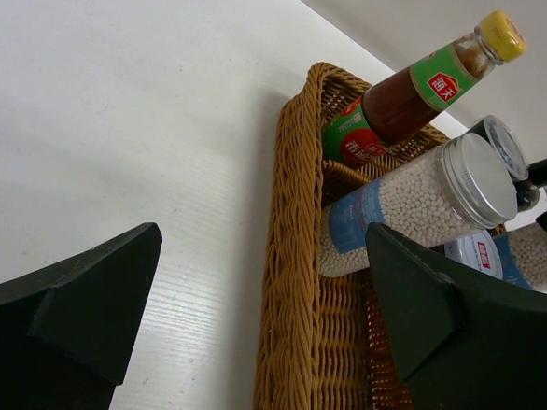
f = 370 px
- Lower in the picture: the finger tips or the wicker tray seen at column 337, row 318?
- the wicker tray seen at column 337, row 318
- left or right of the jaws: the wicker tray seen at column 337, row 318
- right
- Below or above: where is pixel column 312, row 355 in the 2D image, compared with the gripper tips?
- below
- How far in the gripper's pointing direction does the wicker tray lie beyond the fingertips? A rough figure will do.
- around 3 centimetres
